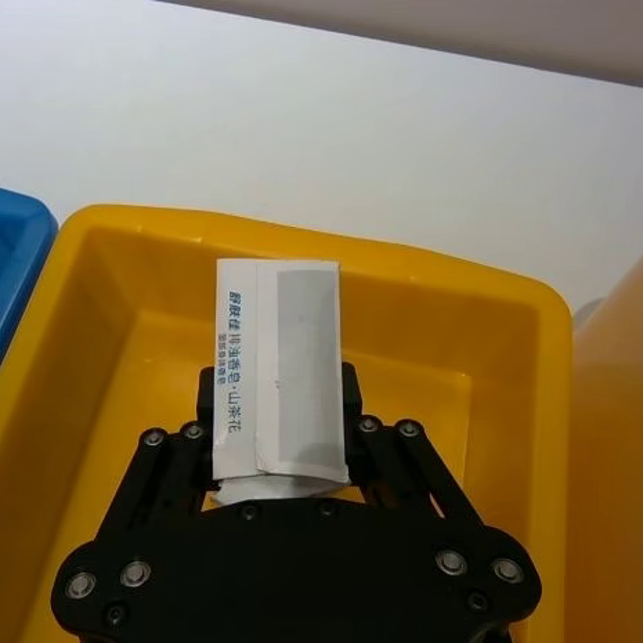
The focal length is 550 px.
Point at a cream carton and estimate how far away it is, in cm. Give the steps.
Pixel: (280, 375)
Edges: (212, 382), (341, 376)
Span in pixels = sqrt((341 - 212)^2 + (382 - 376)^2) = 129 px
True span ≈ 3.5 cm
Depth = focal length * true span / span in pixels = 550 * 3.5 / 129 = 14.9 cm
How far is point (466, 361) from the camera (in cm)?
22.3
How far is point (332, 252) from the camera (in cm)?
19.5
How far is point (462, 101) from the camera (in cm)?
32.8
